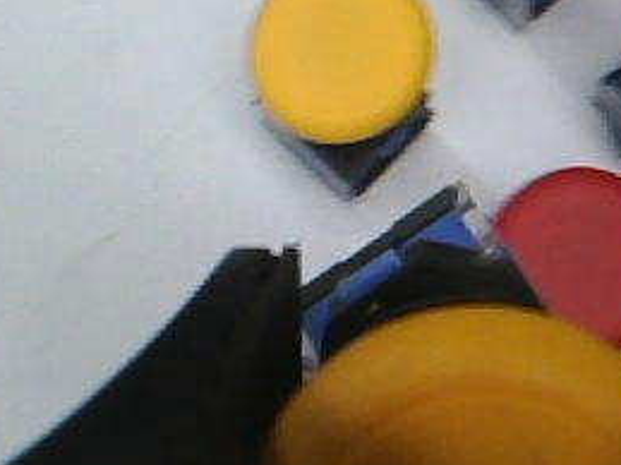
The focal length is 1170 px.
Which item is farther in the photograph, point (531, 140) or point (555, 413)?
point (531, 140)

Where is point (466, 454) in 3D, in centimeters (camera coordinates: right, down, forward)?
(1.2, 1.7, 9.4)

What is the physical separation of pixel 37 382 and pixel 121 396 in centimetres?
22.0

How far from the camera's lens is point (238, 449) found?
0.102 meters

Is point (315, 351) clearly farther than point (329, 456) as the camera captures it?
Yes

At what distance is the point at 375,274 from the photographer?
0.449 ft

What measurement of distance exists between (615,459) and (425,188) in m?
0.215

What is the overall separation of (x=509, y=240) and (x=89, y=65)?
0.135 meters

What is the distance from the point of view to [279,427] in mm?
106

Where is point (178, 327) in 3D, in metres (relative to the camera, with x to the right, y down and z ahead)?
(-0.011, 0.008, 0.107)

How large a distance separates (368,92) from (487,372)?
0.469 ft

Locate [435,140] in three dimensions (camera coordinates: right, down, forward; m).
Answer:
(0.032, -0.024, 0.309)

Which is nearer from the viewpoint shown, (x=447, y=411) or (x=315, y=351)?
(x=447, y=411)

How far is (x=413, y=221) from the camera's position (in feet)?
0.543

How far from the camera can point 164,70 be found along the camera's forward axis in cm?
31.4

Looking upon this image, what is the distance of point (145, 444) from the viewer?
0.087 meters

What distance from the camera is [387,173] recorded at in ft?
1.015

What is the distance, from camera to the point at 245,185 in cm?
31.0

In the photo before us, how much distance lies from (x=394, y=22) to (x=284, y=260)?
0.402 feet

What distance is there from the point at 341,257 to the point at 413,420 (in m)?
0.211

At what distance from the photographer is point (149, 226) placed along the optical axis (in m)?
0.310

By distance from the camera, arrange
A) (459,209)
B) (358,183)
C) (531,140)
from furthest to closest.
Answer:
1. (531,140)
2. (358,183)
3. (459,209)

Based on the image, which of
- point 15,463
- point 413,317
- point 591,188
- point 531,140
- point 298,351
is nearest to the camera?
point 15,463
